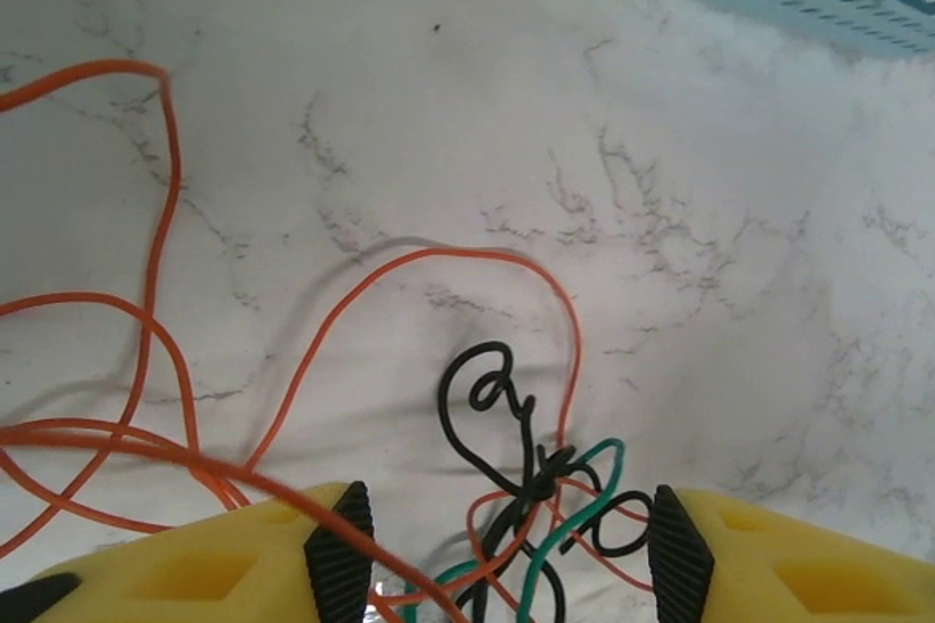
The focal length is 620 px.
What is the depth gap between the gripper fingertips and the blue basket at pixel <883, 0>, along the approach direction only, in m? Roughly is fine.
0.19
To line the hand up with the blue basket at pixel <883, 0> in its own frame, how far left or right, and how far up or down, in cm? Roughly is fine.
right by 13 and up by 7
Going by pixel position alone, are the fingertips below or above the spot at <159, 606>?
above
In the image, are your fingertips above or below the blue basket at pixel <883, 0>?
below
